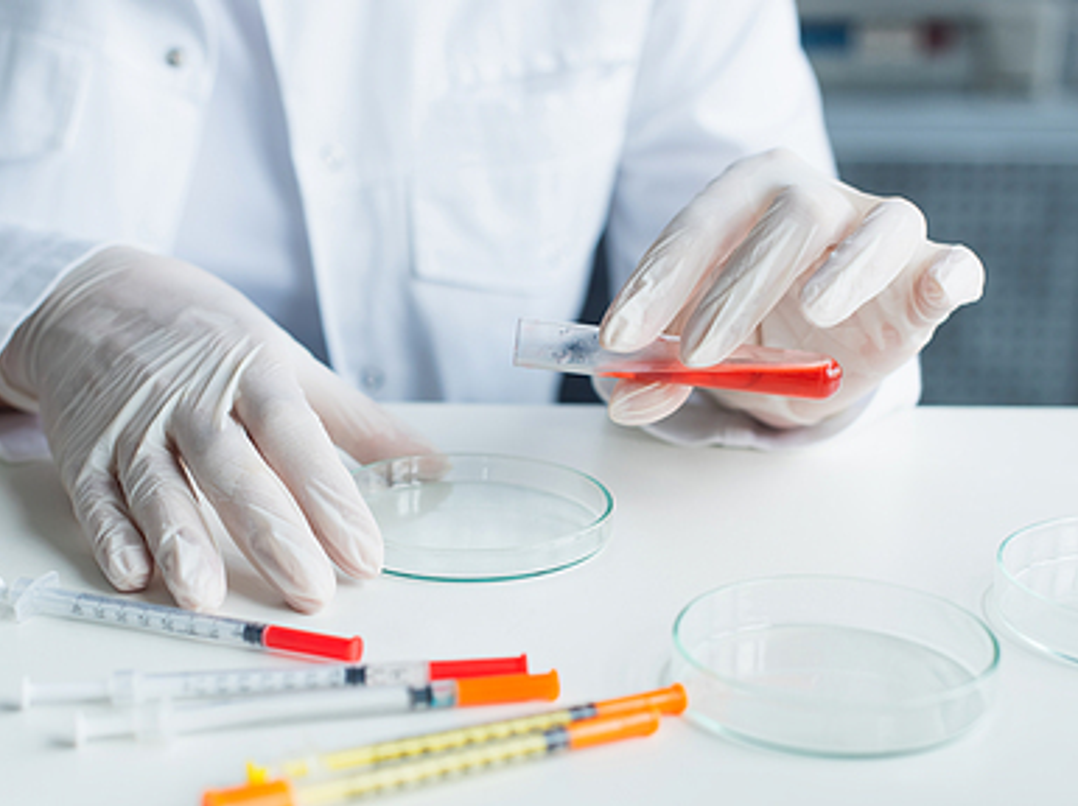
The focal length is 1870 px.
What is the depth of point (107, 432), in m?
0.619
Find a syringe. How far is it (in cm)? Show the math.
Position in the image: (253, 684)
Edges: (23, 695), (522, 667)
Apparent span = sqrt((522 - 23)**2 + (695 - 667)**2) = 500 px
True span ~ 13.5 cm
Distance = focal length * true span / apparent span = 1870 * 13.5 / 500 = 50.5 cm
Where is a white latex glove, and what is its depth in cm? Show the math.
Position in the image: (203, 426)
Edges: (40, 309), (376, 572)
Apparent span = sqrt((376 - 40)**2 + (572 - 309)**2) = 427 px
True span ~ 14.1 cm
Distance = focal length * true span / apparent span = 1870 * 14.1 / 427 = 61.7 cm
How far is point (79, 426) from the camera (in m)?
0.635
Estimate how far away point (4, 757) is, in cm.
48.2
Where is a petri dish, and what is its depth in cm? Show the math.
Position in the image: (833, 664)
Edges: (673, 656), (995, 675)
Apparent span = sqrt((995 - 673)**2 + (675 - 656)**2) = 323 px
True span ~ 9.0 cm
Distance = focal length * true span / apparent span = 1870 * 9.0 / 323 = 52.1 cm
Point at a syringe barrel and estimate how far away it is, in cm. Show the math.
Position in the image: (267, 681)
Edges: (116, 692), (427, 673)
Apparent span = sqrt((427 - 116)**2 + (692 - 673)**2) = 312 px
True span ~ 8.4 cm
Distance = focal length * true span / apparent span = 1870 * 8.4 / 312 = 50.3 cm
